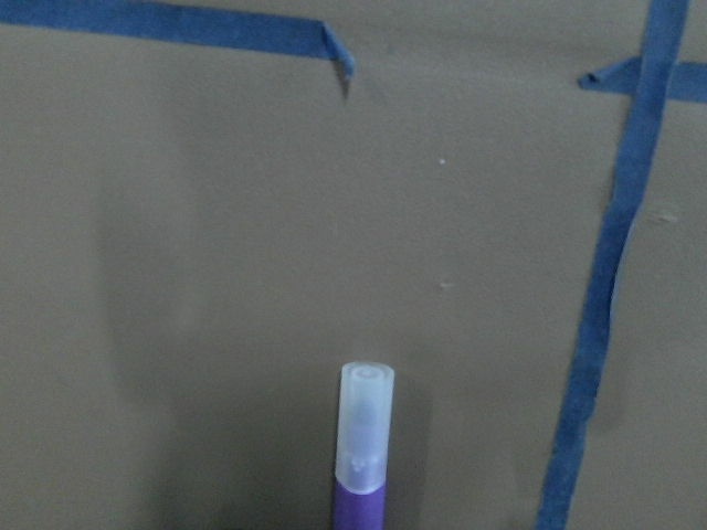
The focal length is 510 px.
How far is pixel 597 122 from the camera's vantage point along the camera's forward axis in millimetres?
143

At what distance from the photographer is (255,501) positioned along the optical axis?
0.173 metres

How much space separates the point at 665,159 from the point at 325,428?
0.130m

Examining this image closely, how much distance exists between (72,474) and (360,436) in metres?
0.103

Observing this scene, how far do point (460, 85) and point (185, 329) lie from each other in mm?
111

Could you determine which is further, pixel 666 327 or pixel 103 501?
pixel 103 501

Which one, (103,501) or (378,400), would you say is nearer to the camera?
(378,400)

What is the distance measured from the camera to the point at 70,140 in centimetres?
15.3

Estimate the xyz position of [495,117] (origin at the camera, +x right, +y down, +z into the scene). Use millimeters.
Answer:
(40, -41, 145)

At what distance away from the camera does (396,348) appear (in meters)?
0.159

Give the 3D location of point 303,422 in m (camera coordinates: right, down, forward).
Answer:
(-0.017, 0.052, 0.166)

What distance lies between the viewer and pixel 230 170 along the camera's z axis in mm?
152

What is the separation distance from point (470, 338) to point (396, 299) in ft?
0.085

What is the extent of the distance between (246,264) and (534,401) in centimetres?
9.9

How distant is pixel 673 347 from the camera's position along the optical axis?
0.153 meters

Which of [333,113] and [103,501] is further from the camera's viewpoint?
[103,501]

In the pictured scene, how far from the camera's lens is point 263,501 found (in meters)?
0.172

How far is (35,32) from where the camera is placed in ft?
0.485

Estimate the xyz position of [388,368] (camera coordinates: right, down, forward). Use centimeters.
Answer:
(1.0, 3.2, 15.7)

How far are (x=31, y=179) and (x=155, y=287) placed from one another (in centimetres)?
5.0

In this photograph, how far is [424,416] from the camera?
6.41 inches
